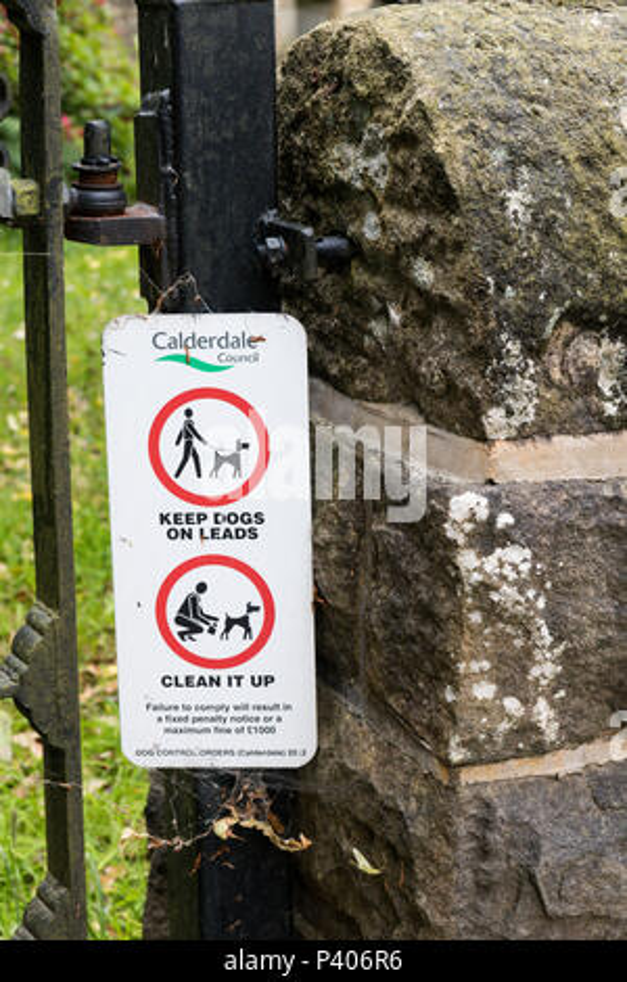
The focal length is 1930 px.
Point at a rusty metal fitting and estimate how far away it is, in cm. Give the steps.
Position in the image: (97, 176)
Edge pixels: (97, 120), (97, 216)
Size in pixels = 216 − 120 = 96 px
Actual size ≈ 6.2 cm
Depth = focal length × actual size ÷ size in pixels = 1930 × 6.2 ÷ 96 = 124.6 cm
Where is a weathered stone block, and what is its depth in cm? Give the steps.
Position in the image: (375, 824)
Edge pixels: (356, 707), (385, 937)
Size in pixels = √((385 − 356)² + (937 − 707)²) = 232 px
Actual size ≈ 15.7 cm
Depth = focal length × actual size ÷ size in pixels = 1930 × 15.7 ÷ 232 = 130.6 cm
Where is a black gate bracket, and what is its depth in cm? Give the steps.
Position in the image: (105, 199)
Edge pixels: (86, 124), (124, 243)
Size in pixels = √((124 − 86)² + (243 − 124)²) = 125 px
Actual size ≈ 8.0 cm
Depth = focal length × actual size ÷ size in pixels = 1930 × 8.0 ÷ 125 = 123.5 cm
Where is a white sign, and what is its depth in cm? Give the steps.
Position in the image: (212, 540)
Edge pixels: (203, 318), (220, 765)
Size in pixels = √((220 − 203)² + (765 − 318)²) = 447 px
Actual size ≈ 30.3 cm
Depth = focal length × actual size ÷ size in pixels = 1930 × 30.3 ÷ 447 = 130.8 cm
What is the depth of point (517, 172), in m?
1.16
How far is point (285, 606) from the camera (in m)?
1.32
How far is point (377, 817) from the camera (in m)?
1.30
